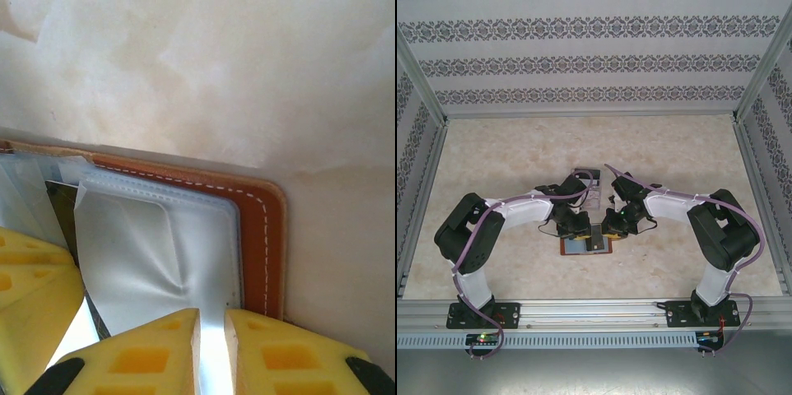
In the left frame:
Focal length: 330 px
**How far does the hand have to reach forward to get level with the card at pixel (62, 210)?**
About 31 mm along the axis.

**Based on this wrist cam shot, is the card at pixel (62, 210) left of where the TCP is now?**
yes

